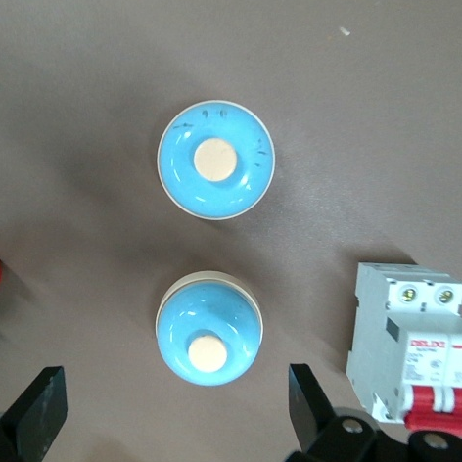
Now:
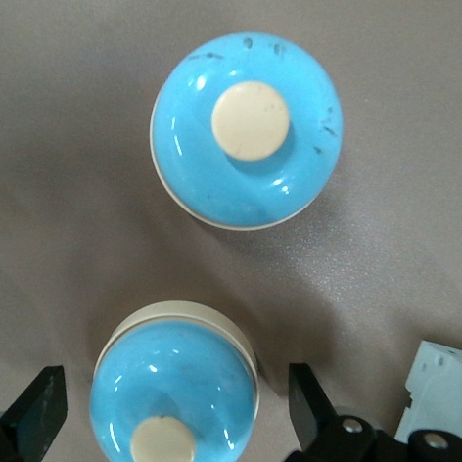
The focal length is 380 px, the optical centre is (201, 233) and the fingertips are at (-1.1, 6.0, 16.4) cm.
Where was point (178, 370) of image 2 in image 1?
[207, 309]
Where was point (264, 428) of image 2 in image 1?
[266, 343]
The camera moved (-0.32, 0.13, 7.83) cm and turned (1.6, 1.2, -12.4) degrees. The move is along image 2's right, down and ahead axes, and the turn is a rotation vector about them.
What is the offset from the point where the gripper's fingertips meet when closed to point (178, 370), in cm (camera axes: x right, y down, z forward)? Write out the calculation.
In image 1: (207, 309)
Lens distortion: small
Corrected for the turn = (207, 309) rotated by (-1.6, -1.2, 12.4) degrees = (181, 319)
Disparity in y = 319 - 370 = -51 px
Pixels from centre = 319 - 233 = 86 px
Depth = (focal length · move down - pixels from centre · move ahead) / disparity = (380 · 0.13 - 86 · 7.83) / (-51) = (49.4 - 673.38) / (-51) = -623.98 / (-51) = 12.2 cm
Right of the camera = (x - centre x) · depth / focal length = (178 - 201) · 12.2 / 380 = -0.7 cm
Down from the camera = (y - centre y) · depth / focal length = (370 - 233) · 12.2 / 380 = 4.4 cm
Offset = (right, down, depth) - fingertips = (-0.7, 4.4, 12.2) - (-1.1, 6.0, 16.4) = (0.4, -1.6, -4.2) cm
Would the fingertips close on that exact spot? no
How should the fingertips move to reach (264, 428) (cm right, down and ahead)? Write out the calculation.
In image 1: (266, 343)
Lens distortion: small
Corrected for the turn = (266, 343) rotated by (-1.6, -1.2, 12.4) degrees = (232, 365)
Disparity in y = 365 - 428 = -63 px
Pixels from centre = 365 - 233 = 132 px
Depth = (focal length · move down - pixels from centre · move ahead) / disparity = (380 · 0.13 - 132 · 7.83) / (-63) = (49.4 - 1033.56) / (-63) = -984.16 / (-63) = 15.6 cm
Right of the camera = (x - centre x) · depth / focal length = (264 - 201) · 15.6 / 380 = 2.6 cm
Down from the camera = (y - centre y) · depth / focal length = (428 - 233) · 15.6 / 380 = 8.0 cm
Offset = (right, down, depth) - fingertips = (2.6, 8.0, 15.6) - (-1.1, 6.0, 16.4) = (3.7, 2.0, -0.8) cm
Would the fingertips close on that exact spot? no
